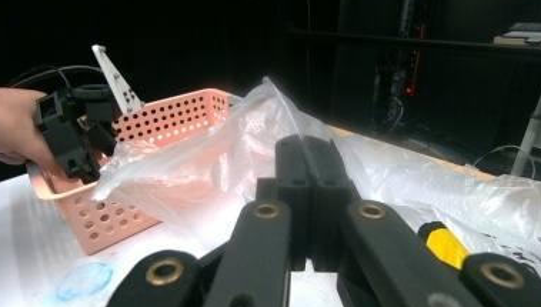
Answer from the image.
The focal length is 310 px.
estimated depth of the spot at pixel (60, 292):
28.9cm
real distance the spot at pixel (60, 292) to the spot at pixel (418, 79):
204.5cm
the spot at pixel (537, 289) range from camera:
5.2cm
larger camera distance the spot at pixel (450, 164) or the spot at pixel (378, 247):
the spot at pixel (450, 164)
the spot at pixel (418, 79) depth estimate:
189.9cm
